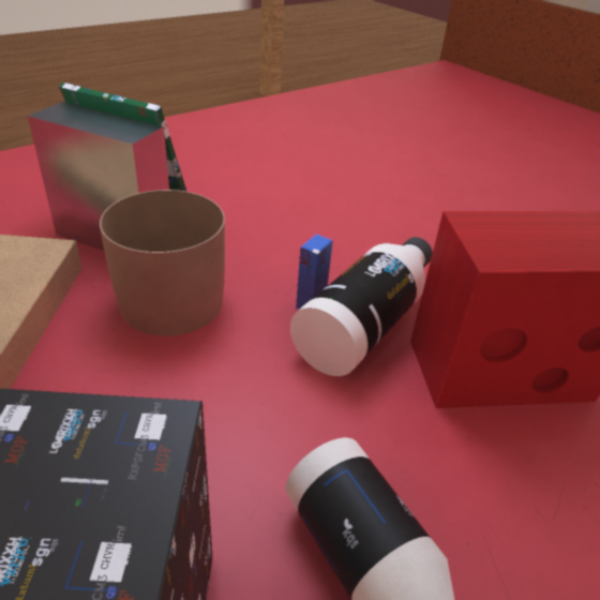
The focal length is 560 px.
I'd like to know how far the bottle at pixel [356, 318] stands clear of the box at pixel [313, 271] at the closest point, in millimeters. 13
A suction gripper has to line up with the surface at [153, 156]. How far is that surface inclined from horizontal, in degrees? 90
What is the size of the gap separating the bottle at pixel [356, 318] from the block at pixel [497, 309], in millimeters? 10
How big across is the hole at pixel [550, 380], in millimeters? 27
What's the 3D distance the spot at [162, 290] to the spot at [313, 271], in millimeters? 124
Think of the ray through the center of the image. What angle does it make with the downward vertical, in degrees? 52
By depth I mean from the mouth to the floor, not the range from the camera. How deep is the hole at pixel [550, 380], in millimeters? 7
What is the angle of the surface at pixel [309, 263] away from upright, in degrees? 0
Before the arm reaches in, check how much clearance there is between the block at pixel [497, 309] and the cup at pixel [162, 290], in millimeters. 163
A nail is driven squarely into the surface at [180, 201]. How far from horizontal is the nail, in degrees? 0
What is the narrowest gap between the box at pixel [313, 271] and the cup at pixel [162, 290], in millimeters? 62
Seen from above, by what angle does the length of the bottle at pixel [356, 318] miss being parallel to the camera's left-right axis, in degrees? 54
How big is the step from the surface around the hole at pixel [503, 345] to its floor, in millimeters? 6
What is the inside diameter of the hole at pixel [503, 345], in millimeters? 33
